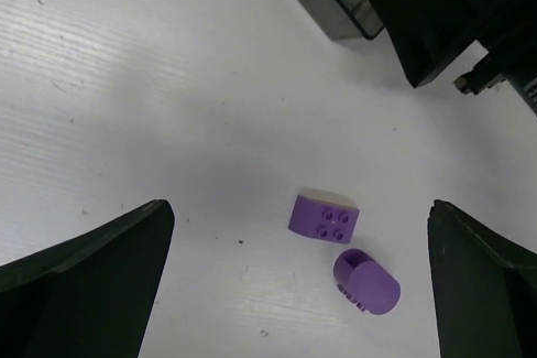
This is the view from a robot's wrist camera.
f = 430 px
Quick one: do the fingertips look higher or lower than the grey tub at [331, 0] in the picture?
lower

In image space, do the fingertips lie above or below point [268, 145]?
below

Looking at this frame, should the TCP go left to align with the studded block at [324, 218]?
no

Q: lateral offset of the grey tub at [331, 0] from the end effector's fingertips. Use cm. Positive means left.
-2.4

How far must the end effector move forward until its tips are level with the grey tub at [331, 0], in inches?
7.9

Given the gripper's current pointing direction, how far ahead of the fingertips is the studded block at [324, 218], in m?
0.118

